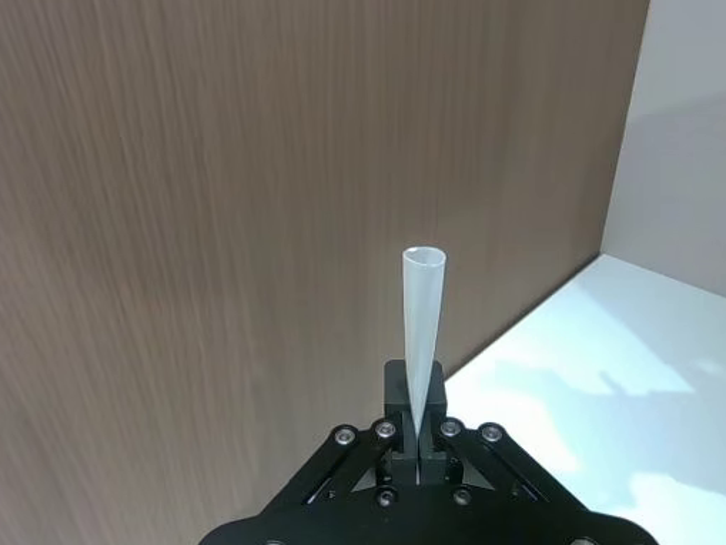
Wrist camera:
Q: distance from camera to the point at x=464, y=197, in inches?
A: 18.8
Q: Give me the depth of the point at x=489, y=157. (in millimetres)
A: 484
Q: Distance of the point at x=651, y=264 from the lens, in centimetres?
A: 74.0
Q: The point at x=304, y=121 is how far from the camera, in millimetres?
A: 325
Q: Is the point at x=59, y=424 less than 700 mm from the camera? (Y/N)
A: Y
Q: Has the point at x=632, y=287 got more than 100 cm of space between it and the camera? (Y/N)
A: N
